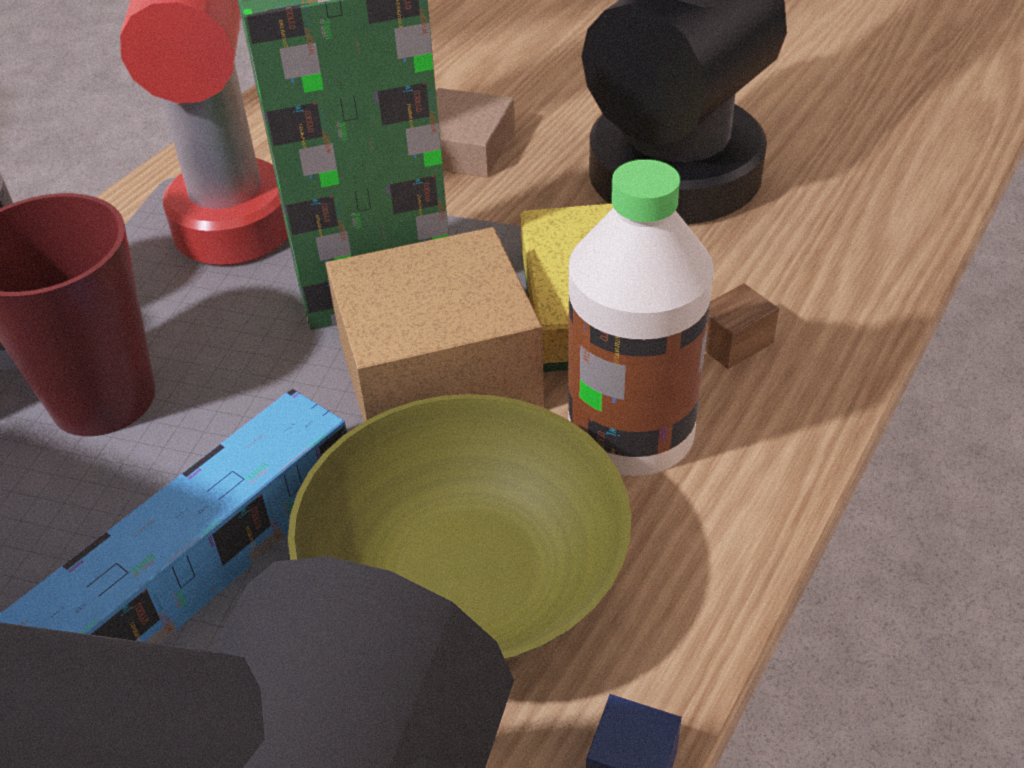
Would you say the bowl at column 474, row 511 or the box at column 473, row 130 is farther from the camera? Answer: box
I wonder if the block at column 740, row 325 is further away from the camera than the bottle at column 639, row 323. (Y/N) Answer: Y.
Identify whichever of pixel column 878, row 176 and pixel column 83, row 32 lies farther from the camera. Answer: pixel column 83, row 32
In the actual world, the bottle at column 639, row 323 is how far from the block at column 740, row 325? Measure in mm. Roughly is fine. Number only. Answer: 134
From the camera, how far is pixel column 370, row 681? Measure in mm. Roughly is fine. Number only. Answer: 341
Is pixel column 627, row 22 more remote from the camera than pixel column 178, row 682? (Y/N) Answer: Y.
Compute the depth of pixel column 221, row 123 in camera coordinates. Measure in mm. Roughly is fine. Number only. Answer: 688
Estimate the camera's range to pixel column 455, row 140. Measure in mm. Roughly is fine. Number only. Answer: 791
